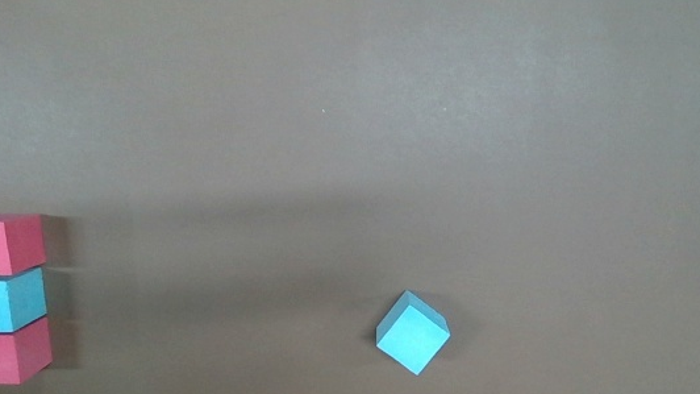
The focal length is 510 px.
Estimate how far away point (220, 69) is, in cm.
56.8
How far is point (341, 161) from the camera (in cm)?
58.5
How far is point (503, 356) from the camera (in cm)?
62.6
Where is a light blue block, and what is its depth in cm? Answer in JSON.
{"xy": [412, 332], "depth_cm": 56.1}
